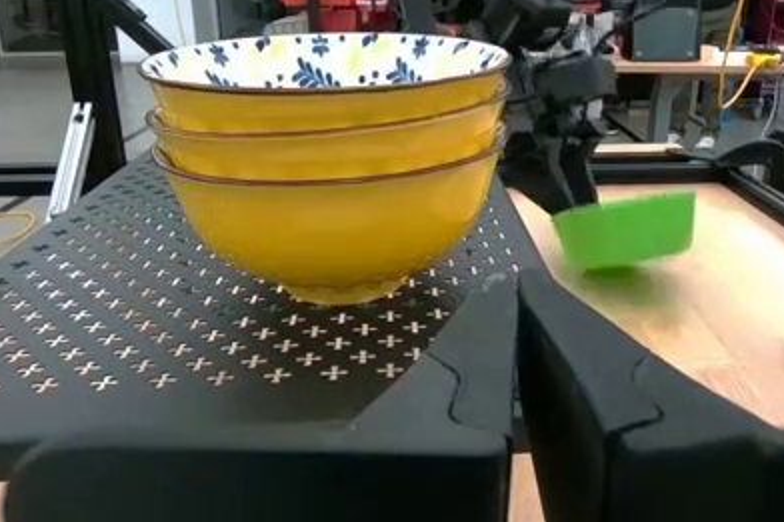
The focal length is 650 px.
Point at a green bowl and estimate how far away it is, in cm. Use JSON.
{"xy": [623, 233], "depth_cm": 51.1}
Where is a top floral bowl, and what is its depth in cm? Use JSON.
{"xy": [315, 71], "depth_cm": 27.6}
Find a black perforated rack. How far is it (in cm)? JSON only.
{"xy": [111, 331], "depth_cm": 21.4}
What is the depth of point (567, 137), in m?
0.57
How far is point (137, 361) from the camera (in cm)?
19.8
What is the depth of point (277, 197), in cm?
18.3
